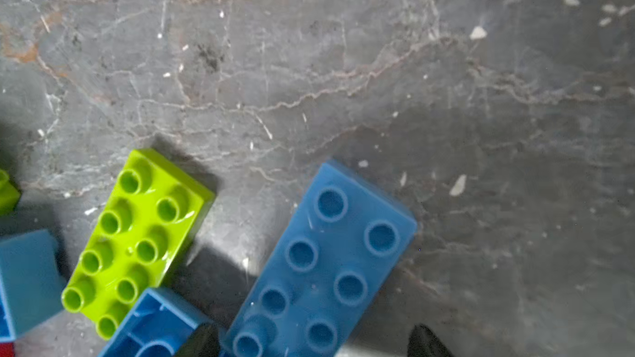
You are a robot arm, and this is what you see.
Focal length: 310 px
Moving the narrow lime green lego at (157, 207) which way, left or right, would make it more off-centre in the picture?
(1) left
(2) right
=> 1
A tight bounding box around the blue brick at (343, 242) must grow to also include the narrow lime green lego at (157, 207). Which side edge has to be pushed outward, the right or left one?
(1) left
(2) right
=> 1
